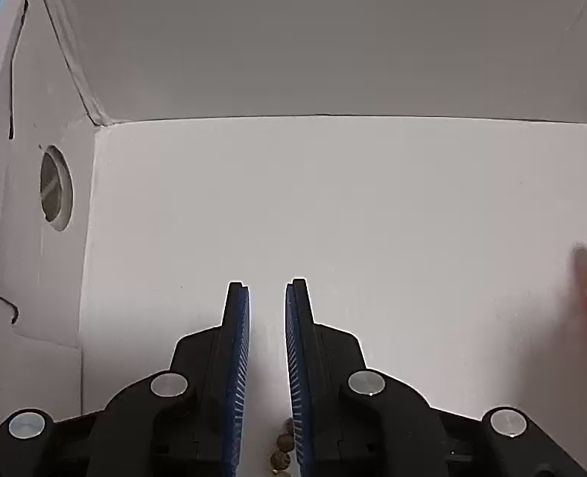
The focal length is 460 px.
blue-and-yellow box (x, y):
Blue-and-yellow box not visible.
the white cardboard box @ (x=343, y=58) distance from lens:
19 cm.
